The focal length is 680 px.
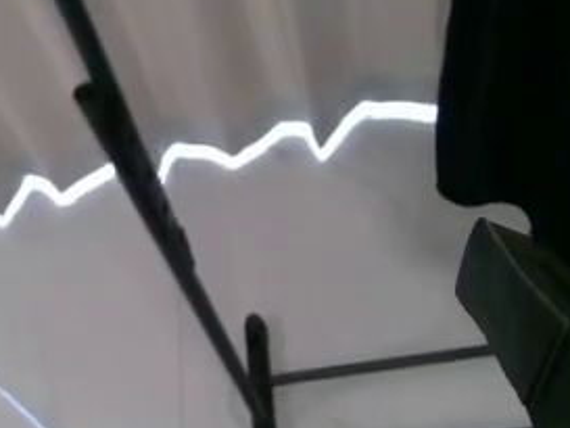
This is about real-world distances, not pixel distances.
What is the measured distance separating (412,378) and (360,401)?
0.093 m

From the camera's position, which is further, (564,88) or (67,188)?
(67,188)

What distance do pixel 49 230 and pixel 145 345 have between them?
0.371 metres

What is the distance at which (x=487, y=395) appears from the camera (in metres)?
1.139

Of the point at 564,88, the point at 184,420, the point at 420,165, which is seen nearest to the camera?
the point at 564,88

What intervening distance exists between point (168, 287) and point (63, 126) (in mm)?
400

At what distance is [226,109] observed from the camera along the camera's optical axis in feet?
4.584

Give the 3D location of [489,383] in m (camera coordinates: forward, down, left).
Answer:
(1.150, 0.271, -0.317)

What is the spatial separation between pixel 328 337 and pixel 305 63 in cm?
51.3

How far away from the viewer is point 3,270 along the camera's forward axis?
138.9 centimetres

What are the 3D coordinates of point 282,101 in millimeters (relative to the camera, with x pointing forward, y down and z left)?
(1425, -227, 12)

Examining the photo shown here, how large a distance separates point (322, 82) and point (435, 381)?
0.603 m

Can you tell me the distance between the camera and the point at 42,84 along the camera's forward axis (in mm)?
1273

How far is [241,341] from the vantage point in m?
1.243

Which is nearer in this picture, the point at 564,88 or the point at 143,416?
the point at 564,88

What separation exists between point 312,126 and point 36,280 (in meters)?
0.655

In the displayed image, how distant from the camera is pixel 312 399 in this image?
1.165 metres

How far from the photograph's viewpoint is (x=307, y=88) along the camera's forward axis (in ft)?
4.540

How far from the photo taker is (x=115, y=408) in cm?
118.8

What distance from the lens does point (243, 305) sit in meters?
1.286

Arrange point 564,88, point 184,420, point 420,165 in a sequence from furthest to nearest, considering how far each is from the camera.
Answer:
point 420,165 > point 184,420 > point 564,88

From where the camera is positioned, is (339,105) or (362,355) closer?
(362,355)

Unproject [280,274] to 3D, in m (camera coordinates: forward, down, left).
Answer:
(1.312, 0.115, 0.013)
